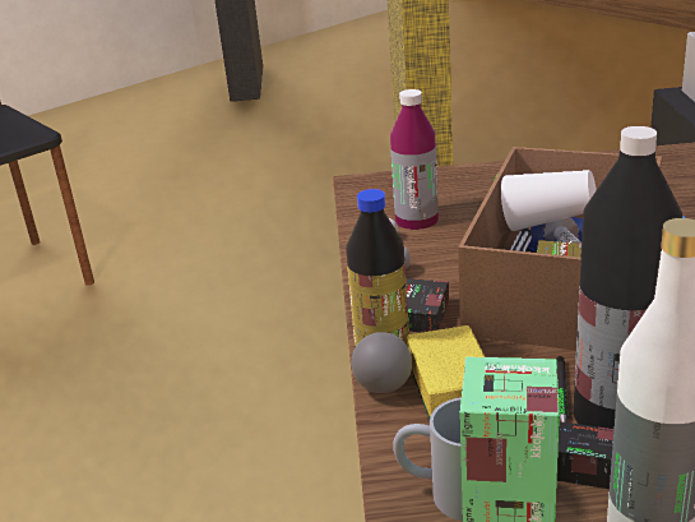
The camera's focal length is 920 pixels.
Query: So how far away from us is the cup seen at (x=545, y=197) in this picture?
Result: roughly 1.163 meters
Query: Compute the depth of the bottle seen at (x=617, y=269) in camera coordinates.
Result: roughly 0.821 meters
Query: Quick check: how far is the cup seen at (x=545, y=197) from point (x=605, y=410)?
Result: roughly 0.348 meters
Query: What distance is point (x=602, y=419) from the camera at?
Result: roughly 0.906 meters
